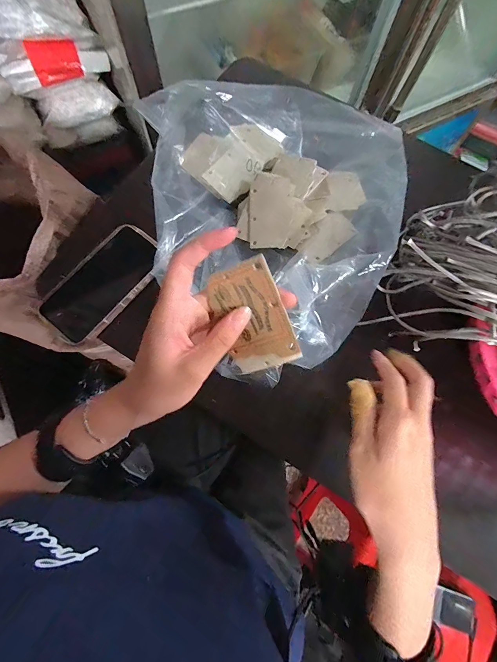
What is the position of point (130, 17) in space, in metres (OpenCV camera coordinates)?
(-0.171, -0.454, 0.453)

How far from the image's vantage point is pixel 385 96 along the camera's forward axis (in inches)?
29.66

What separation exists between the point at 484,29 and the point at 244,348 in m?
1.75

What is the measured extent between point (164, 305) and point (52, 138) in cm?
76.0

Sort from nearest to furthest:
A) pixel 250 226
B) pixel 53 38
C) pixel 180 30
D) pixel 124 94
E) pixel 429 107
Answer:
pixel 250 226, pixel 53 38, pixel 124 94, pixel 180 30, pixel 429 107

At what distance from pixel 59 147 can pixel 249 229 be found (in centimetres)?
62.8

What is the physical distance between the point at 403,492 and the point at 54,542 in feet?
0.75

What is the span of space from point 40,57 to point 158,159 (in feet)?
1.54

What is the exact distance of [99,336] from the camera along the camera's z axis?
0.38 metres

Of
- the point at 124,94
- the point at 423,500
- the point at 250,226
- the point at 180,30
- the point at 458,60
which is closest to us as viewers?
the point at 423,500

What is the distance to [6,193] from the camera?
672mm

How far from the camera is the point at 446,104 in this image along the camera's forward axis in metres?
1.05

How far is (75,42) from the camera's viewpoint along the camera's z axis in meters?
0.59

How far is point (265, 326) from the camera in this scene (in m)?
0.24

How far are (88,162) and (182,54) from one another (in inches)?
17.30

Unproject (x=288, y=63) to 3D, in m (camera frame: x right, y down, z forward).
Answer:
(0.121, -0.807, 0.946)

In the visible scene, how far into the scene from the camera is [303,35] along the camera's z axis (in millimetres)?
892

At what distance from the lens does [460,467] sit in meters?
0.35

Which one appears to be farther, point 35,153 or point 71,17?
point 71,17

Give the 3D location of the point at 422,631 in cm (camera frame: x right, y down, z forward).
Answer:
(12.4, 21.4, 22.3)

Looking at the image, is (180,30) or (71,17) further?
(180,30)

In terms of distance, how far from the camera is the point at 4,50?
1.841ft
